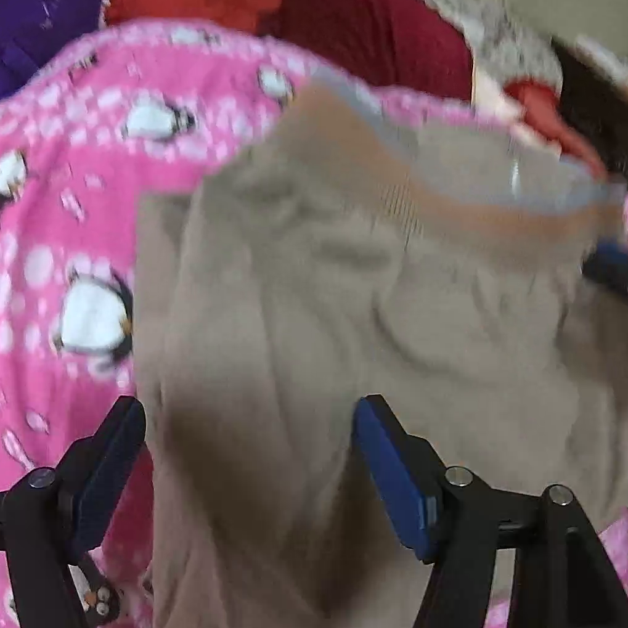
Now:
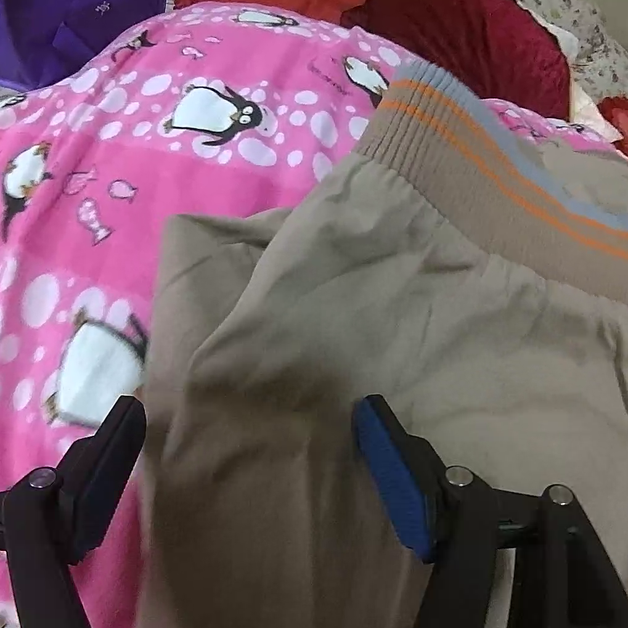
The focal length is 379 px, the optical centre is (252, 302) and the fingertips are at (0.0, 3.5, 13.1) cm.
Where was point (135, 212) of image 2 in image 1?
[106, 197]
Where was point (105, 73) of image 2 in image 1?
[65, 89]
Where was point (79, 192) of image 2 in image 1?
[59, 185]
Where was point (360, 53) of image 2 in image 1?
[271, 66]
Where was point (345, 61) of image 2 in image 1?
[258, 75]
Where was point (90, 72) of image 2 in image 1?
[52, 88]
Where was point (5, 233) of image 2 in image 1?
out of view
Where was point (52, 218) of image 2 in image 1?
[41, 205]
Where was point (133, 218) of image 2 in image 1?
[104, 201]
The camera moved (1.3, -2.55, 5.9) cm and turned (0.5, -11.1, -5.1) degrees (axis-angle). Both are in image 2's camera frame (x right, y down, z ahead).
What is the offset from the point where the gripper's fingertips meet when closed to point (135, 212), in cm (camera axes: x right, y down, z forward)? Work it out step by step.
Match in image 1: (106, 197)
Lens distortion: too large to triangulate
Estimated depth ≈ 16.0 cm
Right of the camera ≈ -5.2 cm
Down from the camera ≈ -4.0 cm
From the fingertips = (right, down, depth) - fingertips = (-5.2, -4.0, 16.0) - (0.0, 3.5, 13.1) = (-5.2, -7.5, 2.9) cm
Between the fingers? no
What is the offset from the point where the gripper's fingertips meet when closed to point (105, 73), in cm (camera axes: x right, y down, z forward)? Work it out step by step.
Match in image 1: (65, 89)
Lens distortion: too large to triangulate
Estimated depth ≈ 20.1 cm
Right of the camera ≈ -9.6 cm
Down from the camera ≈ -14.9 cm
From the fingertips = (right, down, depth) - fingertips = (-9.6, -14.9, 20.1) - (0.0, 3.5, 13.1) = (-9.6, -18.4, 7.0) cm
Between the fingers? no
